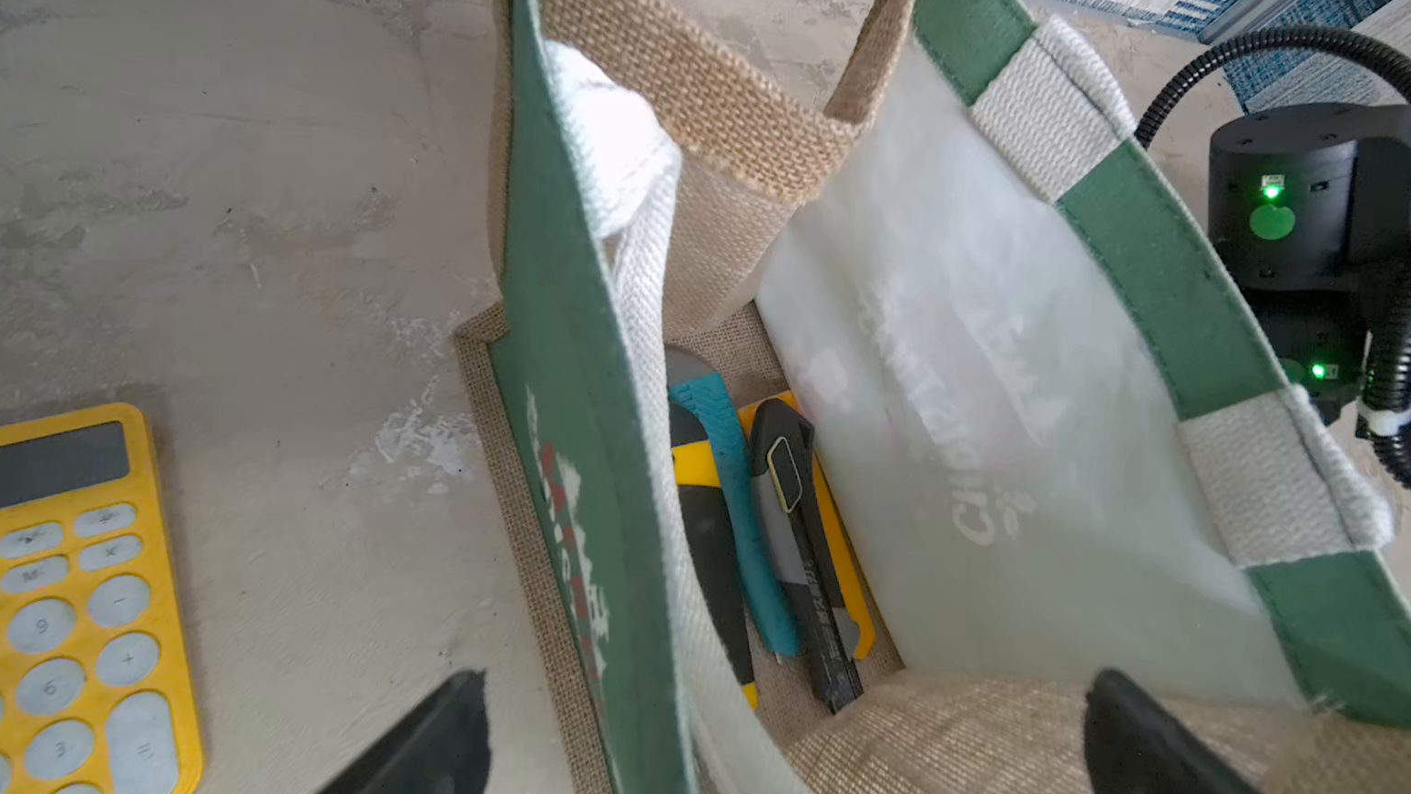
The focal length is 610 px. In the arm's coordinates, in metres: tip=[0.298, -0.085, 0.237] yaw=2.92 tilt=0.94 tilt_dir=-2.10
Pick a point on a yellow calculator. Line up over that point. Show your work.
Yellow calculator: pixel (69, 698)
Where the gripper would land: (609, 657)
Error right in the image ~ -0.177 m
Error up in the image ~ -0.010 m
Image right, in the arm's axes = (cos(yaw), sin(yaw)) = (cos(2.92), sin(2.92)) = (-0.976, 0.220)
Image up, in the arm's axes = (-sin(yaw), cos(yaw)) = (-0.220, -0.976)
Move = error right * image right + error up * image up = -0.177 * (-0.976, 0.220) + (-0.010) * (-0.220, -0.976) = (0.175, -0.029) m
Target = tip + move = (0.298, -0.085) + (0.175, -0.029) = (0.473, -0.114) m
Length of the move = sqrt(0.175**2 + (-0.029)**2) = 0.177 m
Lined up already (within 0.02 m)? 0.177 >= 0.02, so no
